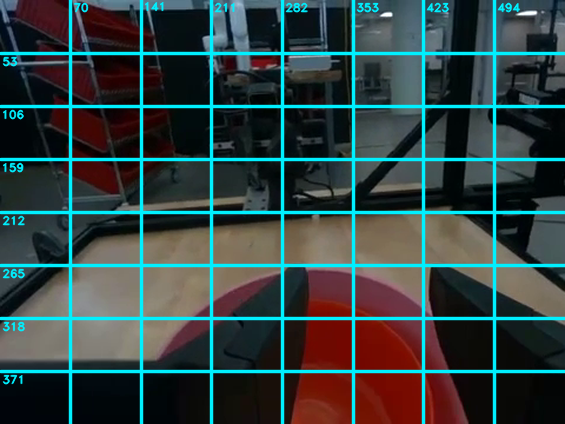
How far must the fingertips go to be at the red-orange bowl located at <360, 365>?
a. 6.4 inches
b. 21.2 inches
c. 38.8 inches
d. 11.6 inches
a
